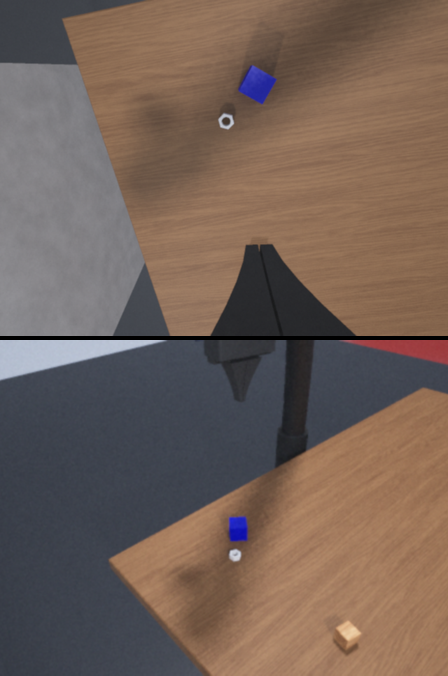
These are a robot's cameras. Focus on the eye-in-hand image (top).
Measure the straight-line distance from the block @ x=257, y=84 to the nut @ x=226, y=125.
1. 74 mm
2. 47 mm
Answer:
1
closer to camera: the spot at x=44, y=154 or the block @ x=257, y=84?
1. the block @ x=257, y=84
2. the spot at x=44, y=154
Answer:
1
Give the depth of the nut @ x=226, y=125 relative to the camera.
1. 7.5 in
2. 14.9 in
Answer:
2
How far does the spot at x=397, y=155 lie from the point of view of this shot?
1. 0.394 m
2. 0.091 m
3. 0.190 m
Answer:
1
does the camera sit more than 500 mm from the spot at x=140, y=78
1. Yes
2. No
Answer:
2
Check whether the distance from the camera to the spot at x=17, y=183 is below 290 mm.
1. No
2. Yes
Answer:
1
